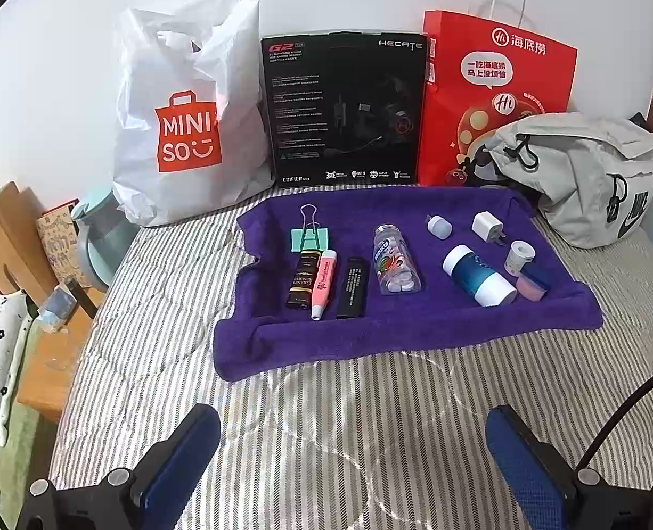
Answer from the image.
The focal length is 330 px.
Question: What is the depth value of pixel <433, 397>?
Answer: 24.1 cm

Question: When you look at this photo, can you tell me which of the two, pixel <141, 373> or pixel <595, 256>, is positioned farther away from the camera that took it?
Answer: pixel <595, 256>

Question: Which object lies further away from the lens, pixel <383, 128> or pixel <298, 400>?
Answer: pixel <383, 128>

